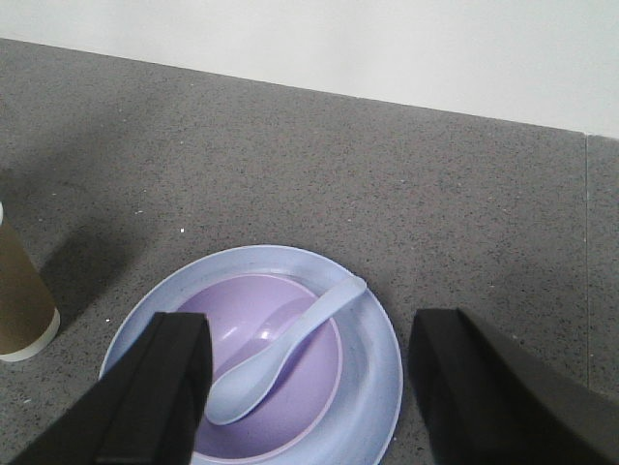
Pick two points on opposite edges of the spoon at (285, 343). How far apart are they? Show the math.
Physical span ≈ 14.8 cm
Endpoints: (209, 420), (353, 276)
Apparent span = sqrt((353 - 209)^2 + (420 - 276)^2) = 204 px
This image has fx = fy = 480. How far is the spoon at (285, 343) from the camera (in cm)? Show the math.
Distance = focal length * physical span / apparent span = 480 * 14.8 / 204 = 34.8 cm
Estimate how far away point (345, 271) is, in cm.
41.2
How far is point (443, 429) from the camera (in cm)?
9.0
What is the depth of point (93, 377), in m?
0.39
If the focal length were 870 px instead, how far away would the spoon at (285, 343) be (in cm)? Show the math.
Distance = focal length * physical span / apparent span = 870 * 14.8 / 204 = 63.1 cm
